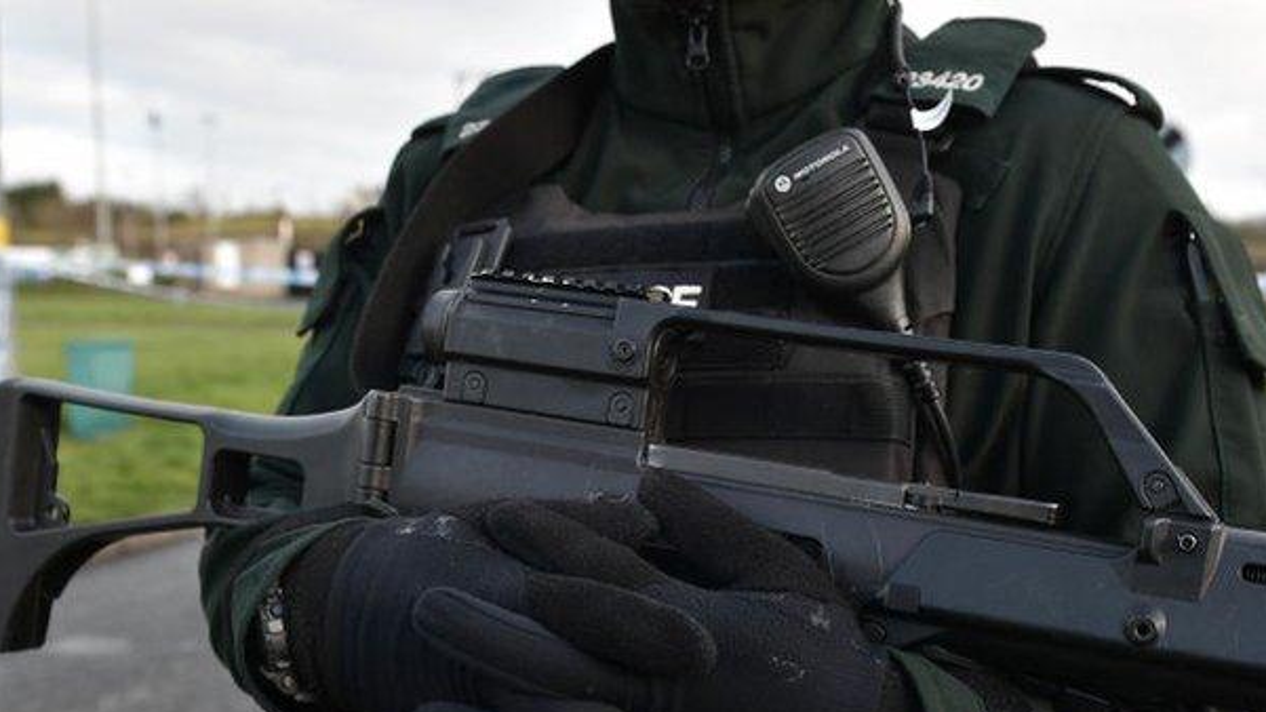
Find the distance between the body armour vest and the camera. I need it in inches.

37.3

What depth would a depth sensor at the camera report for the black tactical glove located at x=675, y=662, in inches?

30.7

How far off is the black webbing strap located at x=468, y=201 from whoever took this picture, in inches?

41.5

